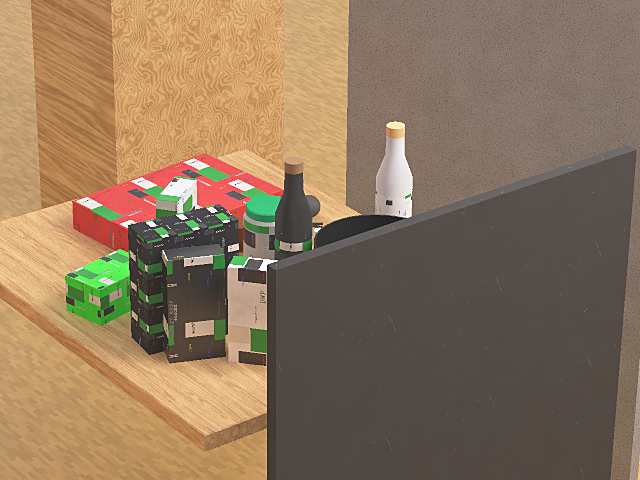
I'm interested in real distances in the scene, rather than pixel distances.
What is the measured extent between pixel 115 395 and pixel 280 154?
918 millimetres

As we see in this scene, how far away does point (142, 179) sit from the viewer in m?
3.85

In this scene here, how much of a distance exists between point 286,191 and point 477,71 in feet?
1.79

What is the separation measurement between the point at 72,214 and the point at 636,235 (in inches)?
38.08

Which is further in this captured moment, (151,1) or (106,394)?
(151,1)

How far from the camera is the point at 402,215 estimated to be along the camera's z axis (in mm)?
3664

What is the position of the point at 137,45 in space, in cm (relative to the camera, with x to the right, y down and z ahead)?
(-39.8, -42.4, 484.4)

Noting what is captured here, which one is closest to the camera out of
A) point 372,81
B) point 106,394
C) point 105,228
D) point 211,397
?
point 211,397

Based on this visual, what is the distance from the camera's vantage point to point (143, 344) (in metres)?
3.41

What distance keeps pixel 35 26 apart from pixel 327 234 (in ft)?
5.62

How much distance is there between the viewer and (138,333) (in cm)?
342.0

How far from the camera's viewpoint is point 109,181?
4.98 m

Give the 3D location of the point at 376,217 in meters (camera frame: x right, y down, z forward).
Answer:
(0.091, -0.036, 3.587)

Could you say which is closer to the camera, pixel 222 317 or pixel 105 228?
pixel 222 317

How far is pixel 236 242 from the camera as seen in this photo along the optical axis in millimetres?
3399

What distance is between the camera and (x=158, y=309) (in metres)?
3.38

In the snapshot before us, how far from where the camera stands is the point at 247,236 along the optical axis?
3624 millimetres

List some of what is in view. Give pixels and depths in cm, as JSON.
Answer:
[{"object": "box", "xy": [194, 303], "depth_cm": 334.3}]
